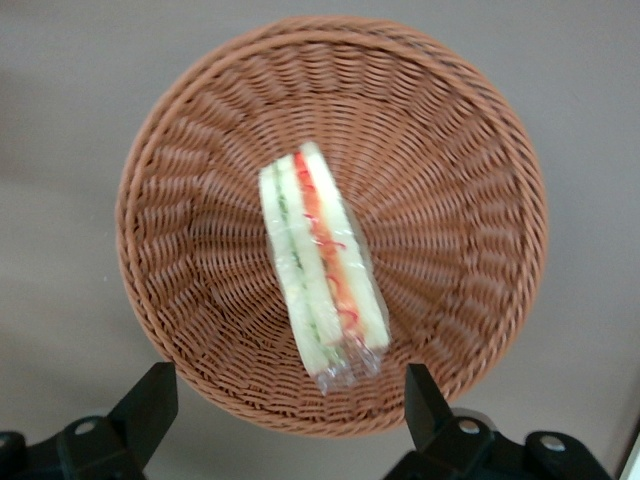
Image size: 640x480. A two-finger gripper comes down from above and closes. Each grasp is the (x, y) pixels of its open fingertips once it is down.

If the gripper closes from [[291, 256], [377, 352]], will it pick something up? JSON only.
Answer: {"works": false, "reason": "slips"}

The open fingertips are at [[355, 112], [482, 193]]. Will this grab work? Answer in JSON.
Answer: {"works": false, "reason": "misses"}

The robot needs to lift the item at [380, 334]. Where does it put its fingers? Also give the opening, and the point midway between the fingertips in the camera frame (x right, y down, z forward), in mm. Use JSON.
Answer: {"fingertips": [[267, 311], [392, 265]], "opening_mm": 78, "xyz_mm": [3, 25, 224]}

